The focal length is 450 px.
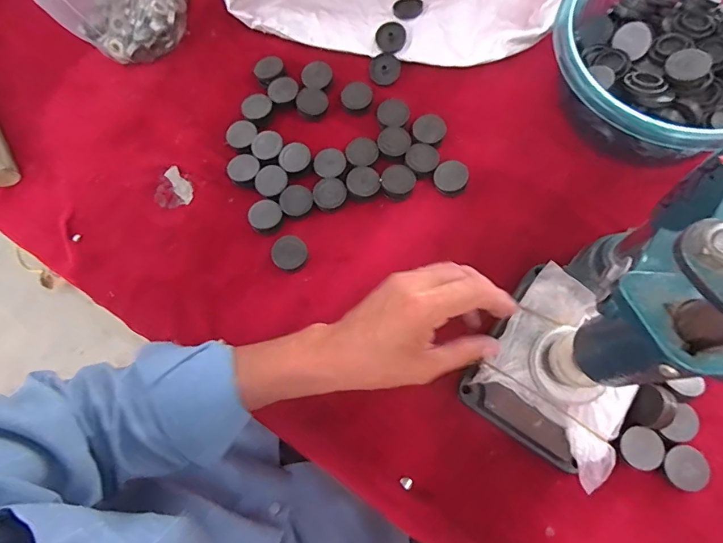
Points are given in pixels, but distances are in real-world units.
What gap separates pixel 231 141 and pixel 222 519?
369mm

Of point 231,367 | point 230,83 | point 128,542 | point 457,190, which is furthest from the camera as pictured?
point 230,83

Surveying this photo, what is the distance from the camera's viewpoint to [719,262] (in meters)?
0.146

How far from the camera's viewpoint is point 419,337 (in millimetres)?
308

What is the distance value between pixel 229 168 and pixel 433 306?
276 millimetres

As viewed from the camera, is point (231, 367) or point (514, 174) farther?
point (514, 174)

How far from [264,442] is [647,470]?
0.367 m

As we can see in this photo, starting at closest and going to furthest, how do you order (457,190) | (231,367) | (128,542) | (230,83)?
(128,542)
(231,367)
(457,190)
(230,83)

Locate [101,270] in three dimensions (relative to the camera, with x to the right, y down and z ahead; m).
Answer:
(-0.262, -0.001, 0.454)

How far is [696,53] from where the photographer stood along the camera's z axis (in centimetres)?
39.2

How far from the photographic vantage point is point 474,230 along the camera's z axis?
0.433 m

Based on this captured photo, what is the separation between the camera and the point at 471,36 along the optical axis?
48.3 centimetres

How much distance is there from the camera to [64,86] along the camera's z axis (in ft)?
1.729

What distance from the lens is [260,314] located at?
425 mm

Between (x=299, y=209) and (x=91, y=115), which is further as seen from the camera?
(x=91, y=115)

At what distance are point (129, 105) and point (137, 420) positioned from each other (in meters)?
0.356

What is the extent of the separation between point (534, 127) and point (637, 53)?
0.108 meters

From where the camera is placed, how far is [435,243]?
432mm

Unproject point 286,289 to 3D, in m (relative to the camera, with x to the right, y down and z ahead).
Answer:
(-0.072, 0.018, 0.430)

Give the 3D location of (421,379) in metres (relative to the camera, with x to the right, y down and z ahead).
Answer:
(0.044, 0.078, 0.326)

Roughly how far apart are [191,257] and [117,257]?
0.264 feet

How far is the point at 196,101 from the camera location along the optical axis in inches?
19.69

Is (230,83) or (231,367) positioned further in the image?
(230,83)
